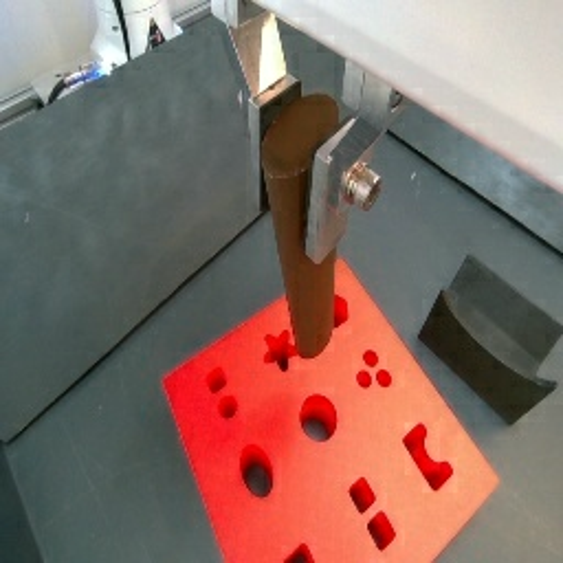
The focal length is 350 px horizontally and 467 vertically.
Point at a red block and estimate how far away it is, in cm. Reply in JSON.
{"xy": [350, 451], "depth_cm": 31.2}
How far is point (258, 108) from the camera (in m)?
0.122
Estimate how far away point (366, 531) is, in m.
0.284
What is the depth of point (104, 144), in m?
0.394
